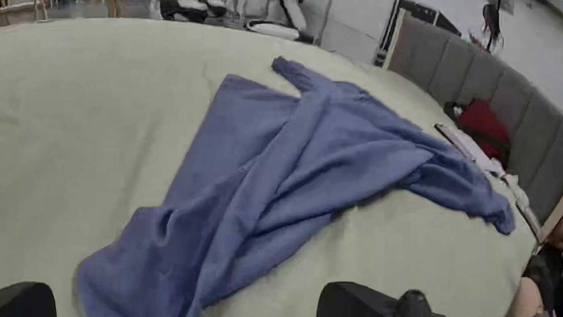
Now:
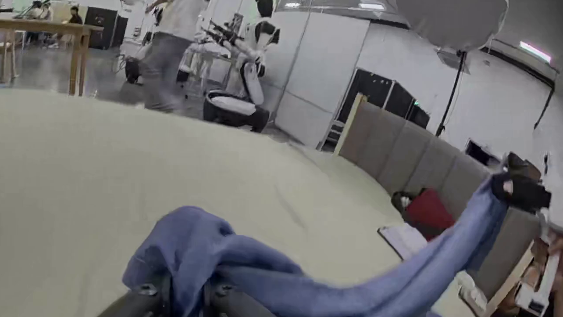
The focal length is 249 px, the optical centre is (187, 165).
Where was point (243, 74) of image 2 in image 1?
[282, 2]
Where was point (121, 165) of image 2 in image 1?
[178, 50]
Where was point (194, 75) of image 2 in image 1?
[232, 12]
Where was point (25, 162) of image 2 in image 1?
[82, 53]
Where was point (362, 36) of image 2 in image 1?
out of view
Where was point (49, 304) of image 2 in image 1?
[119, 128]
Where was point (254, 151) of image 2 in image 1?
[304, 52]
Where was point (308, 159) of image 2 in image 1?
[356, 66]
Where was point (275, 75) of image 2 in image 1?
[315, 4]
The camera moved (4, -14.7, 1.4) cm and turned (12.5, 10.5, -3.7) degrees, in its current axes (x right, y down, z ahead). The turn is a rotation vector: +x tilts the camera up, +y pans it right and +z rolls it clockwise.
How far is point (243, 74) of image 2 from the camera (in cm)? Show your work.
In image 1: (282, 2)
Lens distortion: too large to triangulate
Estimated depth ≈ 254.6 cm
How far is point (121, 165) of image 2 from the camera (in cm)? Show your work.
In image 1: (178, 50)
Lens distortion: too large to triangulate
Estimated depth ≈ 54.6 cm
